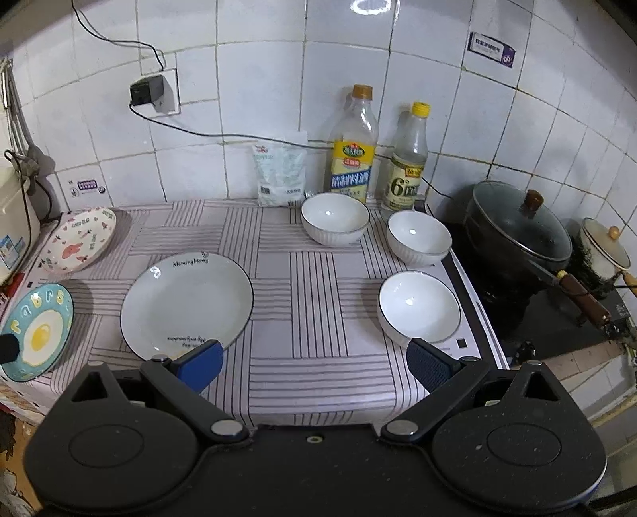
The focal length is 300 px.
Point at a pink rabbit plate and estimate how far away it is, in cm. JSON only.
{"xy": [80, 239], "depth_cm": 51.9}
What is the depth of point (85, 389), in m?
0.063
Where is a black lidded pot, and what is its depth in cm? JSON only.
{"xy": [518, 231], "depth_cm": 50.7}
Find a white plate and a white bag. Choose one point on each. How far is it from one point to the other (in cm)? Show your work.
White plate: pixel (187, 302), depth ≈ 42.1 cm
White bag: pixel (281, 173), depth ≈ 54.5 cm
Gap across the image ≈ 27.0 cm
Depth gap = 54.5 - 42.1 = 12.4 cm
Straight-line distance = sqrt(gap across the image^2 + depth gap^2) = sqrt(27.0^2 + 12.4^2) = 29.7 cm
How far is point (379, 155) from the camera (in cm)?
57.3
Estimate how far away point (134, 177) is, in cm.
56.3
